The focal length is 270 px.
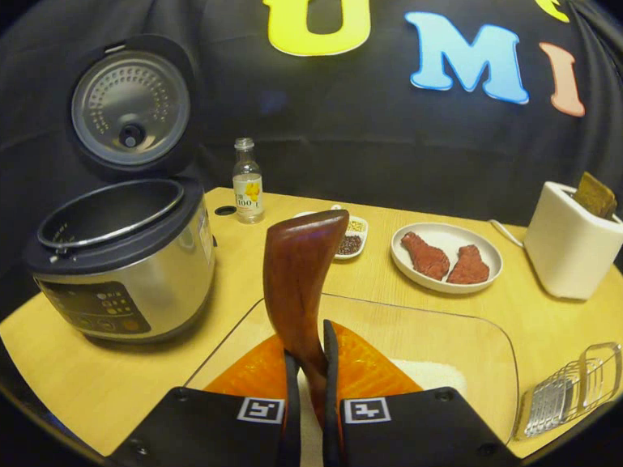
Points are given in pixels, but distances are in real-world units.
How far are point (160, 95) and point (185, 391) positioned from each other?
1.227 ft

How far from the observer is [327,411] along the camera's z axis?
0.223 feet

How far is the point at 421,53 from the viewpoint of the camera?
0.503 meters

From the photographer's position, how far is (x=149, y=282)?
0.696ft

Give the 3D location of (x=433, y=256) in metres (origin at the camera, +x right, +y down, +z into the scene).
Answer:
(0.211, 0.049, 0.420)

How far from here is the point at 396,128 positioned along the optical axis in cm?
63.0

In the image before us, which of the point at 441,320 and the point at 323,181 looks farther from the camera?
the point at 323,181

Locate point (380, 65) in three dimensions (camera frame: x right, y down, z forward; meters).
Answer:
(0.186, -0.511, 0.547)

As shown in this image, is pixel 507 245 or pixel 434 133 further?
pixel 434 133

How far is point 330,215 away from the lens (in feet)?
0.283

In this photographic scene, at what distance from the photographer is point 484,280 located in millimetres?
346

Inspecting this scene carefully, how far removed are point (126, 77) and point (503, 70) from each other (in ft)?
2.947

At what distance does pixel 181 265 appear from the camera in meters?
0.249

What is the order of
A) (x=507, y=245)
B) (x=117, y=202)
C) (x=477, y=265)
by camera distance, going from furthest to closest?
(x=507, y=245)
(x=477, y=265)
(x=117, y=202)

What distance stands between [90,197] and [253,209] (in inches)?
13.74

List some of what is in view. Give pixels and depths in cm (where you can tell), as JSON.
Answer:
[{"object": "wire rack", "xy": [571, 391]}, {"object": "wooden table", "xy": [100, 384]}, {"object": "wooden spoon", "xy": [300, 267], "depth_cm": 8.6}, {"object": "rice cooker", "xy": [126, 253], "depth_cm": 19.1}, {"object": "white chopstick holder", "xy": [566, 246]}, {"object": "little bottle", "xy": [246, 185], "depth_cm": 53.4}]

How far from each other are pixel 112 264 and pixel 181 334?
0.517ft

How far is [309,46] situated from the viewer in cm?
54.9
